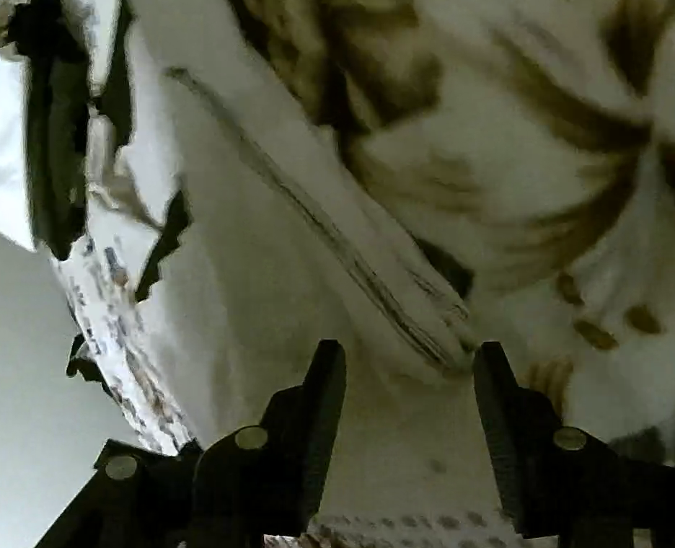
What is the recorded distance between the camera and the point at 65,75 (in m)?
0.387

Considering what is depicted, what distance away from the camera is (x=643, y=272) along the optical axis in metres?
0.097

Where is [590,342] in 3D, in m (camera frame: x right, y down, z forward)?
(0.074, 0.022, 0.116)

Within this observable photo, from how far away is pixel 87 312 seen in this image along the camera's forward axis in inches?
33.76

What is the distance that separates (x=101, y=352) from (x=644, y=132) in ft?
3.547

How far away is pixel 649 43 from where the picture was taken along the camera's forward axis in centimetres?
7.5

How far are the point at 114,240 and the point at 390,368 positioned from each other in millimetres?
456

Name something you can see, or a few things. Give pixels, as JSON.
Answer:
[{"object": "white garment", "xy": [239, 183]}]

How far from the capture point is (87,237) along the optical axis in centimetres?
62.6

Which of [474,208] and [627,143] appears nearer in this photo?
[627,143]

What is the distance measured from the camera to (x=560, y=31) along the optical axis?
90mm

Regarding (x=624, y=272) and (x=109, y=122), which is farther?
(x=109, y=122)

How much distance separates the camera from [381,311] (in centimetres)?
17.6

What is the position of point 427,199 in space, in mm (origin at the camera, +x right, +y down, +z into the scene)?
(29, -24, 142)

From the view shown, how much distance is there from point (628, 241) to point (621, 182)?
1.6 cm

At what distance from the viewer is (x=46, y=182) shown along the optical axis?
49.0 centimetres

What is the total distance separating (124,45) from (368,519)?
411 mm

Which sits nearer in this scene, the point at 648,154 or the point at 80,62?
the point at 648,154
